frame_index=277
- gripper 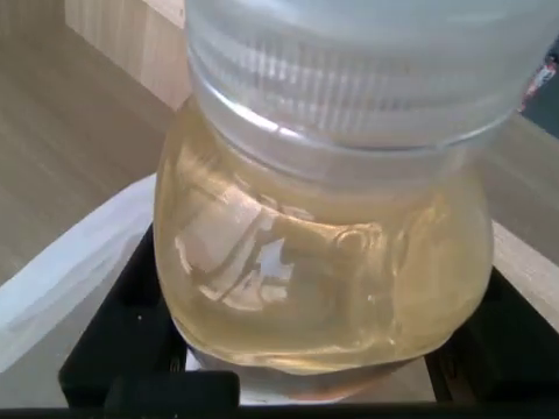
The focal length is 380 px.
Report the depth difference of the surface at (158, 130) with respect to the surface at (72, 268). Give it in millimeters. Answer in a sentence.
From the viewpoint, the surface at (158, 130) is farther than the surface at (72, 268) by approximately 247 mm.
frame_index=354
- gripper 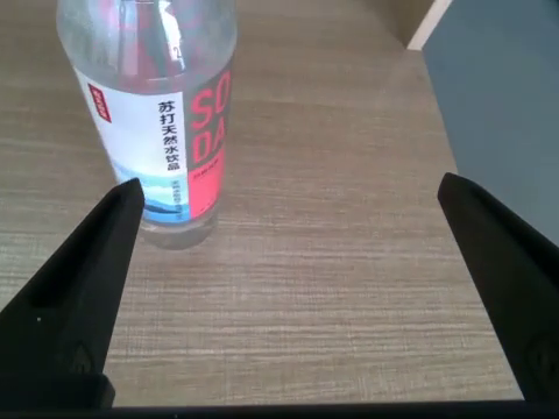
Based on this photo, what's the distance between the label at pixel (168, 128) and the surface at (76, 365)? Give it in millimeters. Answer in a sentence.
The actual distance between the label at pixel (168, 128) and the surface at (76, 365) is close to 78 mm.
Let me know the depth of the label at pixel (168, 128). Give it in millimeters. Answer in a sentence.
The label at pixel (168, 128) has a depth from the camera of 124 mm.
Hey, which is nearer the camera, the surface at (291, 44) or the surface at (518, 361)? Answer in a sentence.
Weighing the surface at (291, 44) against the surface at (518, 361) for camera distance, the nearer is the surface at (518, 361).
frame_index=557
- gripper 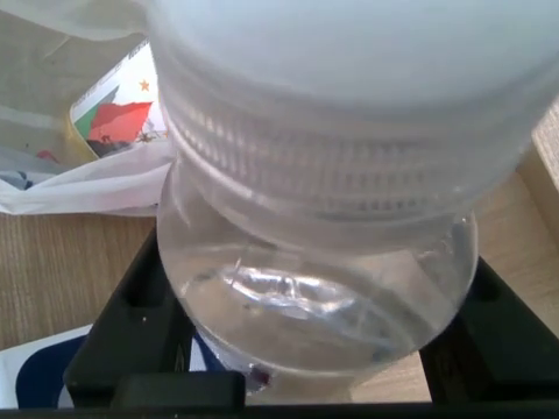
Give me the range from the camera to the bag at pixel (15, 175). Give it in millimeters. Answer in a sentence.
Looking through the camera, the bag at pixel (15, 175) is about 168 mm away.
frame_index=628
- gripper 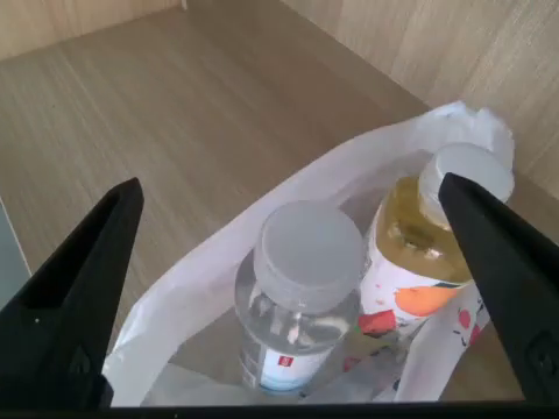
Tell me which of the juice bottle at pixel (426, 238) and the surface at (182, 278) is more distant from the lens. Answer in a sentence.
Measured from the camera, the farther of the juice bottle at pixel (426, 238) and the surface at (182, 278) is the surface at (182, 278).
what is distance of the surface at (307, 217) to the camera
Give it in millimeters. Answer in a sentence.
Measured from the camera, the surface at (307, 217) is 143 mm away.
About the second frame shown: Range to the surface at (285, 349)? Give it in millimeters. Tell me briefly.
The surface at (285, 349) sits 223 mm from the camera.
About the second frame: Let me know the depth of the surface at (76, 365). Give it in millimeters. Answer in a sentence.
The estimated depth of the surface at (76, 365) from the camera is 70 mm.
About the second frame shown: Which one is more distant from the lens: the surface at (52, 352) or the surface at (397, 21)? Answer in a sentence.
Of the surface at (52, 352) and the surface at (397, 21), the one with the larger depth is the surface at (397, 21).
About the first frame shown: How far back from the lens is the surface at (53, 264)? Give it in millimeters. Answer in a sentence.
From the lens, the surface at (53, 264) is about 314 mm away.
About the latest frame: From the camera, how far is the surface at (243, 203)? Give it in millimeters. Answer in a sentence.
Along the camera's viewing axis, the surface at (243, 203) is 383 mm out.
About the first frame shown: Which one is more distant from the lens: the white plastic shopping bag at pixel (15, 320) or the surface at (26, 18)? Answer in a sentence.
Looking at the white plastic shopping bag at pixel (15, 320) and the surface at (26, 18), the one further back is the surface at (26, 18).
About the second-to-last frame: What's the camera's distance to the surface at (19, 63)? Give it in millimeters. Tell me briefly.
The depth at the surface at (19, 63) is 212 mm.
